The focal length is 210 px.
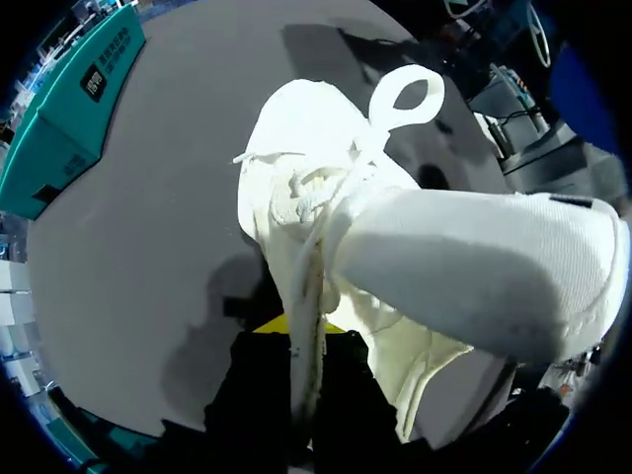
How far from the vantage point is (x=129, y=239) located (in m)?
0.160

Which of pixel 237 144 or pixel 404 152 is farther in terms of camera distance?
pixel 404 152

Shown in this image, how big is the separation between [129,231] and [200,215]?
0.092 metres

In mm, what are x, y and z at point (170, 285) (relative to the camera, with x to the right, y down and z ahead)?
(-131, 47, 162)

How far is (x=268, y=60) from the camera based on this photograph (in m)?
0.206

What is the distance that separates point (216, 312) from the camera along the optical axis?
0.541 feet

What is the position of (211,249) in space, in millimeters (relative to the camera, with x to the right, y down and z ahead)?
(-86, 12, 172)

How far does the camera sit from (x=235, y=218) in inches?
6.98

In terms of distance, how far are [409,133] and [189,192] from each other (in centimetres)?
25.4

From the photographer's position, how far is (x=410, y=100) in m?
0.221

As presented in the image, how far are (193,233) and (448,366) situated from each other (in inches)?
13.01

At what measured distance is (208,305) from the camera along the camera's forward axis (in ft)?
0.540

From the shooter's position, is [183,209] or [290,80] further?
[290,80]

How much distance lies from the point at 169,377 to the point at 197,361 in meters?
0.050

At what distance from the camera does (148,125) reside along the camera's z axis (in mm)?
176

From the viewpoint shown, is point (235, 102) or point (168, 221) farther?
point (235, 102)

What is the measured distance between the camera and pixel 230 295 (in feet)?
0.553

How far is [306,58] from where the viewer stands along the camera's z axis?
0.213 metres

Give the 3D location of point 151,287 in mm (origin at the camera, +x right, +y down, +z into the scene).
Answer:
(-155, 51, 158)

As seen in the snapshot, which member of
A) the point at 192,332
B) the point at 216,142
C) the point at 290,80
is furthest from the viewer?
the point at 290,80

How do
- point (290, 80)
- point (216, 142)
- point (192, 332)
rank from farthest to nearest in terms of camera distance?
point (290, 80) > point (216, 142) > point (192, 332)

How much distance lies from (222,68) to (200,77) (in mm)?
32

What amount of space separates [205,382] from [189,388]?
0.085ft
